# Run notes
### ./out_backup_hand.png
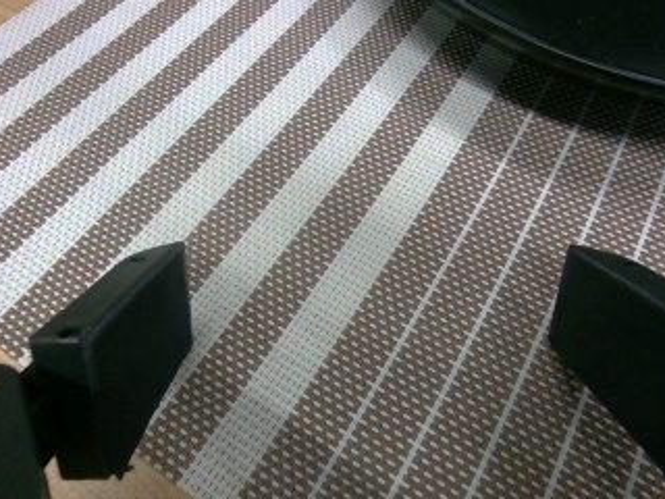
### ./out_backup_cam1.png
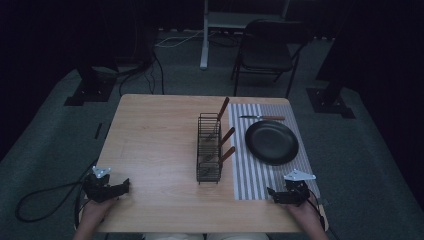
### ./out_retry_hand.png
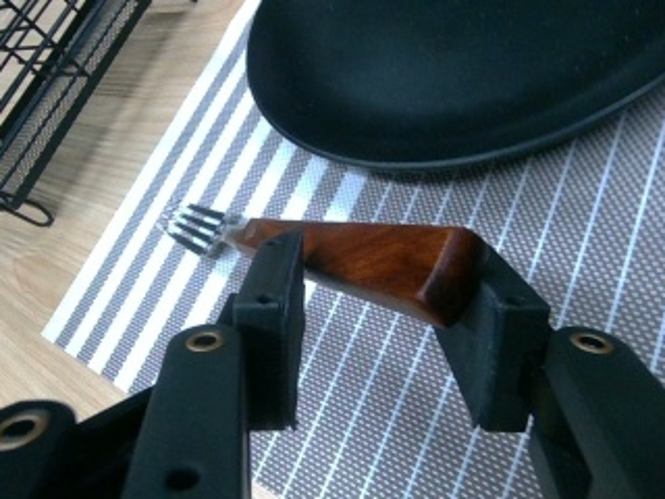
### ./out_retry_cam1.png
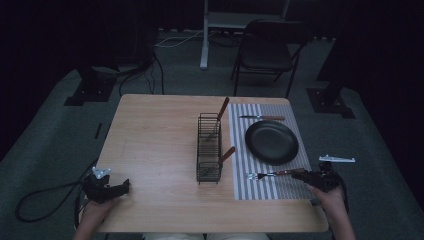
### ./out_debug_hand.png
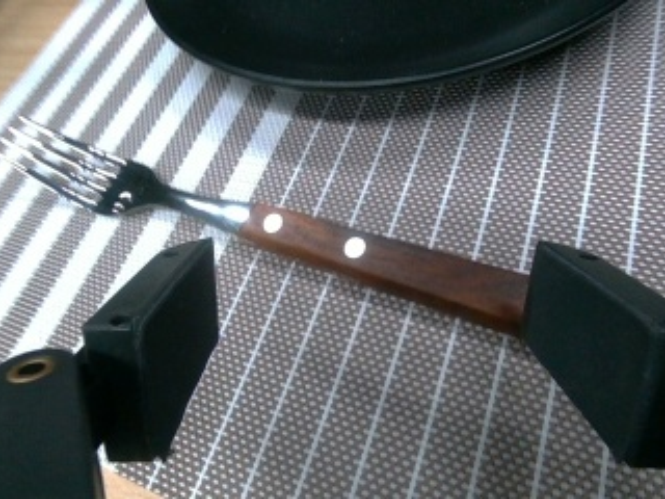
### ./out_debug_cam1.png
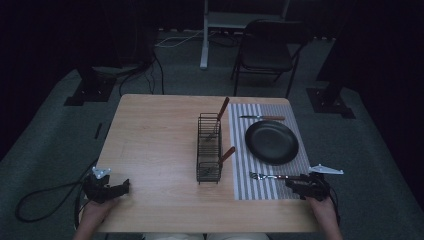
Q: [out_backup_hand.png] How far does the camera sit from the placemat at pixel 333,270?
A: Roughly 108 millimetres from the viewpoint.
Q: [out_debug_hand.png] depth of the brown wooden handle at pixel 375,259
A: It's roughly 124 millimetres from the lens.
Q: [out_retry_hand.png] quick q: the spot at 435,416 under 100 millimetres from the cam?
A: no
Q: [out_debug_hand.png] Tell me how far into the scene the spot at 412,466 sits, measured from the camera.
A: Estimated at 108 millimetres.
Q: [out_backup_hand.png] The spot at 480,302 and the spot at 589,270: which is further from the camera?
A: It's the spot at 480,302.
